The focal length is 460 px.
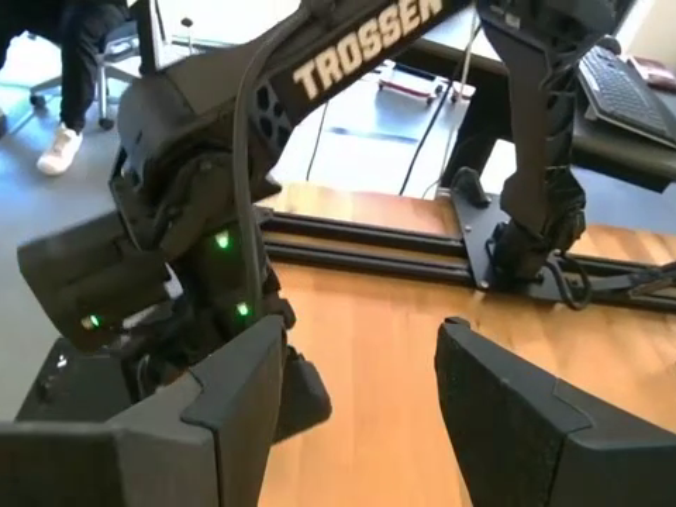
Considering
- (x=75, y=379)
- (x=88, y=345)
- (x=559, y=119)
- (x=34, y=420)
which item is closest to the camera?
(x=88, y=345)

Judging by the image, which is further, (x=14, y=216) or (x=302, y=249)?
(x=14, y=216)

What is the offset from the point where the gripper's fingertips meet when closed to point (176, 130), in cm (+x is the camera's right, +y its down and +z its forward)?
(-8.7, -8.3, 11.8)

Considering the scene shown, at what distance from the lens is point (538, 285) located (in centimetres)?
59.1

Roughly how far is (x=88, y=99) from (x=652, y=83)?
6.456ft

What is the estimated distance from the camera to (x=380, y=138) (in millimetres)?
2479

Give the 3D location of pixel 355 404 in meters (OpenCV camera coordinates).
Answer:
(0.017, 0.148, 0.445)

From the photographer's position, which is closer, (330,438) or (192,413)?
(192,413)

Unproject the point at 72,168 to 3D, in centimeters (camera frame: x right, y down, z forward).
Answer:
(-111.7, -35.8, 185.9)

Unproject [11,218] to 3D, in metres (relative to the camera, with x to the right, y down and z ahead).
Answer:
(-1.186, -0.126, 1.591)

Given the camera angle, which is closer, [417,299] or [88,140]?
[417,299]

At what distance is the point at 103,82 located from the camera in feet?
6.847

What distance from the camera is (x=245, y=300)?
298 millimetres

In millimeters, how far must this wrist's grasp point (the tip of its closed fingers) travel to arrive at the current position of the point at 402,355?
405

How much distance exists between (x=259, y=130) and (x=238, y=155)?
0.071 feet

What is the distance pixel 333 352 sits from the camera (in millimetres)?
484

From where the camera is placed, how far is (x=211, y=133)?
232 mm

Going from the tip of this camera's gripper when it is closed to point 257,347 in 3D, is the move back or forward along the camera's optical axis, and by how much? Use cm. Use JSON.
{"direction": "back", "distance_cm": 2.5}

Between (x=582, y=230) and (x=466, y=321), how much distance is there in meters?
0.167

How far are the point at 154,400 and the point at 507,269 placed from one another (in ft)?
1.887

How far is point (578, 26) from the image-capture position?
315 mm

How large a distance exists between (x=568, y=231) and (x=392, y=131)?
212.4 cm

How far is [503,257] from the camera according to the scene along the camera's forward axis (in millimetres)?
584

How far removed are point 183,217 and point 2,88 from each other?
8.589ft

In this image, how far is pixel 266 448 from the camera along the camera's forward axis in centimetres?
8.7

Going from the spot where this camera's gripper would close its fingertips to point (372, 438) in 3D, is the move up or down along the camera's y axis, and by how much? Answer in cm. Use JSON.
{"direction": "down", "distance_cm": 15.2}

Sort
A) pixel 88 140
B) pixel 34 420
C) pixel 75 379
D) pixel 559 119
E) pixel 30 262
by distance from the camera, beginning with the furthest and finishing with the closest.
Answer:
pixel 88 140 → pixel 75 379 → pixel 34 420 → pixel 559 119 → pixel 30 262
